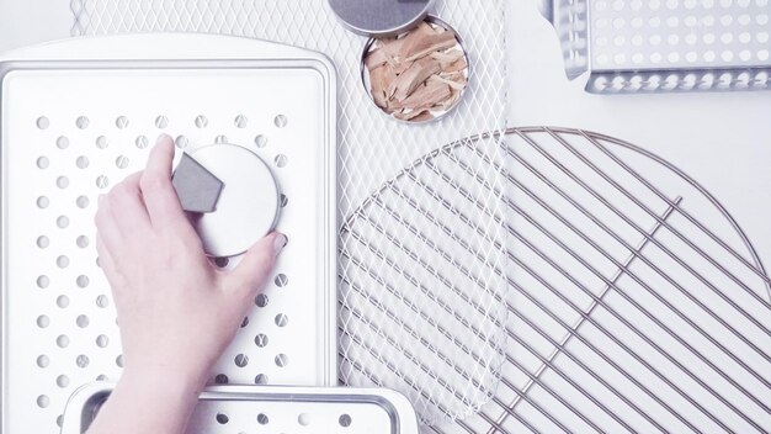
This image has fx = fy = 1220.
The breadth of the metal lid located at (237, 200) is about 78 mm.
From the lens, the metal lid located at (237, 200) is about 874 mm away.
